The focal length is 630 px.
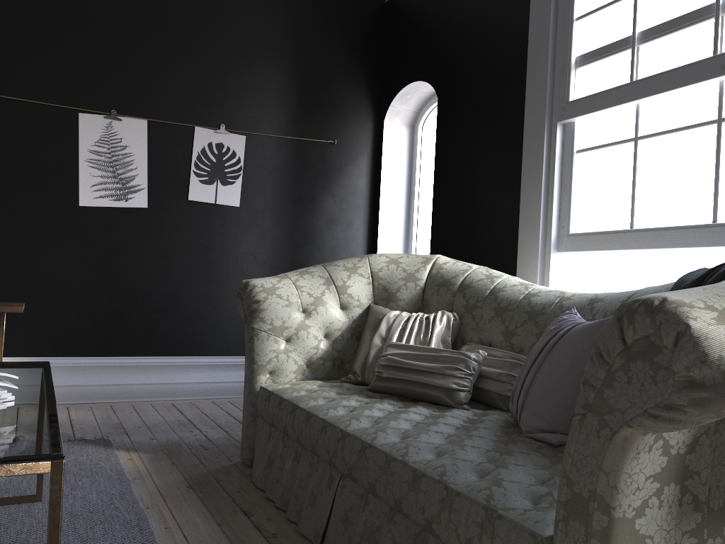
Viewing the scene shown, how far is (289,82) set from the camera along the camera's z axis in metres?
5.18

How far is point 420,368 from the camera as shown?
2678 mm

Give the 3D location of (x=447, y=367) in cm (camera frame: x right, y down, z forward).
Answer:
(35, 35, 262)

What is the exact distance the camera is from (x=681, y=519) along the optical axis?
1.24 meters

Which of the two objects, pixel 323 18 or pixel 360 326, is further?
pixel 323 18

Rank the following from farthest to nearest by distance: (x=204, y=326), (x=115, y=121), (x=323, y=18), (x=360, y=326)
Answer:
(x=323, y=18)
(x=204, y=326)
(x=115, y=121)
(x=360, y=326)

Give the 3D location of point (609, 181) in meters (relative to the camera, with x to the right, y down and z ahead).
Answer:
(1.28, -0.53, 3.25)

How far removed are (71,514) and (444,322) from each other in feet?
5.95

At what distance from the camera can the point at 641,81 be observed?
3011 mm

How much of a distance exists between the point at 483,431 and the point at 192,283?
10.6 ft

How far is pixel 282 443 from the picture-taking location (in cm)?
275

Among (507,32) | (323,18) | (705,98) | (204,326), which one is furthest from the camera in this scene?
(323,18)

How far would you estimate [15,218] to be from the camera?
429 cm

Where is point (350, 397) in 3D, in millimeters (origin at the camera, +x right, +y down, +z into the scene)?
(-50, 483, 2697)

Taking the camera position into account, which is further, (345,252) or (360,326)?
(345,252)

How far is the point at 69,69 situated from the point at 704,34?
13.0ft

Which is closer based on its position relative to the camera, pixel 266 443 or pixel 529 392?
pixel 529 392

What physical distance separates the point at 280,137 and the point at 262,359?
2563 mm

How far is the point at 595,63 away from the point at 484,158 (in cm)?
106

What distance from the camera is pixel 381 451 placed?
199 centimetres

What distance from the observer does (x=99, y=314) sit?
4.54 meters

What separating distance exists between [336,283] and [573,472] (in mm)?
2248

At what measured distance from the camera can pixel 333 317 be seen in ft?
10.9
